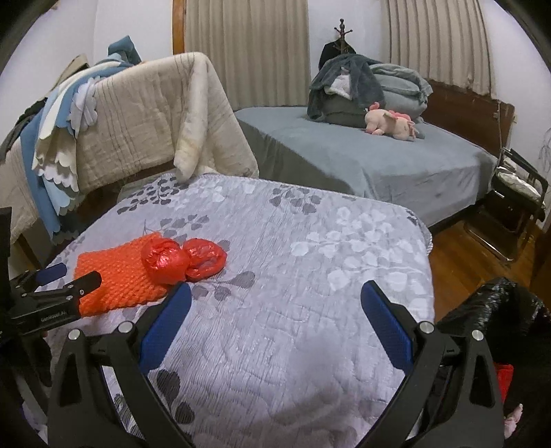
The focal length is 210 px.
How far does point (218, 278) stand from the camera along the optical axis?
22.0 centimetres

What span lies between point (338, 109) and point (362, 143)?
0.591 meters

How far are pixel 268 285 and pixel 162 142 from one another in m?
0.438

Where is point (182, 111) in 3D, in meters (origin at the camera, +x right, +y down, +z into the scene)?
(-0.217, -0.263, 0.400)

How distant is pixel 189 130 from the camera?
14.47 inches

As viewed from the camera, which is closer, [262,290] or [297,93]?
[262,290]

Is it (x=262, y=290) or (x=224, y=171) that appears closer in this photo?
(x=262, y=290)

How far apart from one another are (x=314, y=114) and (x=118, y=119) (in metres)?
1.232

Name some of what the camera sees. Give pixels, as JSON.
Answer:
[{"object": "black bag", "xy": [496, 310]}]

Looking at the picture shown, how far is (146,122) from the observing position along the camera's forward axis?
1.238ft

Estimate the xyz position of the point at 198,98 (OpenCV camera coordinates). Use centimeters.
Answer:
(-16.2, -26.5, 36.1)

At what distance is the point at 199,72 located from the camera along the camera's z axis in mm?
346

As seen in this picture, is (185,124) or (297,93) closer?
(185,124)

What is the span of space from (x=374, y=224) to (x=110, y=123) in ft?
1.895

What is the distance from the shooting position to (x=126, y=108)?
33.1 cm

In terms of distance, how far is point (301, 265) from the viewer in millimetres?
230

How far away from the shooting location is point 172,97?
14.72 inches

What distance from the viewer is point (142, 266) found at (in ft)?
0.685
